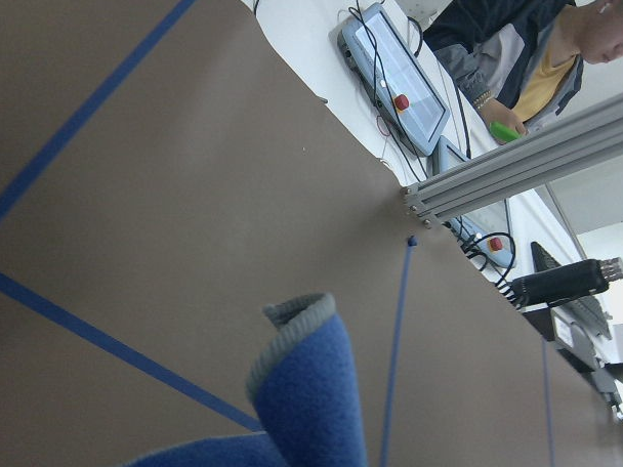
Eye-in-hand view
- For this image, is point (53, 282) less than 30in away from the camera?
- Yes
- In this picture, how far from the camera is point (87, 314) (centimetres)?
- Its depth is about 32.7cm.
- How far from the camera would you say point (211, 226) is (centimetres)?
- The camera is 42.7cm from point (211, 226).
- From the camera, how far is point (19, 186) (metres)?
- Somewhere near 0.323m.
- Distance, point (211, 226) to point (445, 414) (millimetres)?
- Approximately 375mm.
